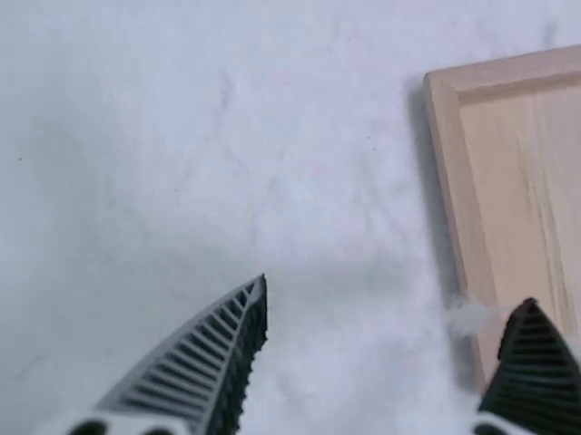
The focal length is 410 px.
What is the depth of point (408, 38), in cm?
15.2
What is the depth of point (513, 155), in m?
0.14
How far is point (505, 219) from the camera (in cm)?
14.2
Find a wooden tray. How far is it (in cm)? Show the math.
Pixel: (505, 117)
Edge pixels: (502, 60), (502, 306)
Size in the image = 306 - 60 = 246 px
True size ~ 8.4 cm
Distance = focal length * true size / size in the image = 410 * 8.4 / 246 = 14.0 cm
